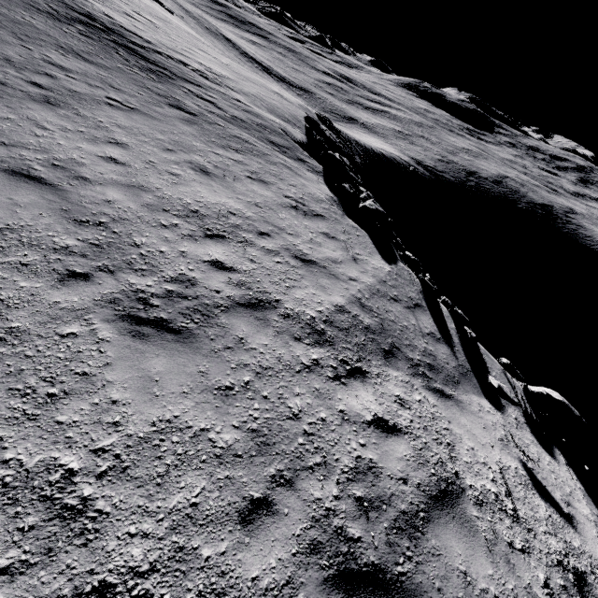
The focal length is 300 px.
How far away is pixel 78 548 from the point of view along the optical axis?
8.47ft

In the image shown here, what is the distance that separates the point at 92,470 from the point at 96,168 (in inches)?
252

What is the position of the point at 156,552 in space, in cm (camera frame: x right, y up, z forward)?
(-130, -232, 274)

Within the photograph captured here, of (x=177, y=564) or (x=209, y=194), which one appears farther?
(x=209, y=194)

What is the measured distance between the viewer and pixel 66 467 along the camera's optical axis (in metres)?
2.93

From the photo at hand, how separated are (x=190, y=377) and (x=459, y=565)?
4061 millimetres

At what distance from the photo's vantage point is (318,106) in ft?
223

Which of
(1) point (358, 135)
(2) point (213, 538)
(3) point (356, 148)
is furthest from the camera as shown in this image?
(1) point (358, 135)

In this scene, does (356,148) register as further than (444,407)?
Yes

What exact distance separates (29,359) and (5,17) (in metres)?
14.9

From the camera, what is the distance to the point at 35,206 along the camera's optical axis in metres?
5.22

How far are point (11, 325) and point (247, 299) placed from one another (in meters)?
3.18

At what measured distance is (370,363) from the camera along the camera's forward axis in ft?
19.4

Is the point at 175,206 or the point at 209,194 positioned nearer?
the point at 175,206

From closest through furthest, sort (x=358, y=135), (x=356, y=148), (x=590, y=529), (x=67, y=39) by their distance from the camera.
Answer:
(x=590, y=529)
(x=67, y=39)
(x=356, y=148)
(x=358, y=135)

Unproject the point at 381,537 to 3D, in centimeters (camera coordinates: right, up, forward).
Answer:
(97, -281, 352)

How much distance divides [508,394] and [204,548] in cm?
638

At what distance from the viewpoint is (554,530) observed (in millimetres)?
4793

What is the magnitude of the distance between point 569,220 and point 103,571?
9750cm

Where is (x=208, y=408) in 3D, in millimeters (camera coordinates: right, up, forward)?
(-1157, -1409, 3836)

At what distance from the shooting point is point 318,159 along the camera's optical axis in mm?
17688

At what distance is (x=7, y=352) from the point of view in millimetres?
3453

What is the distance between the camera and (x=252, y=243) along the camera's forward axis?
702 cm
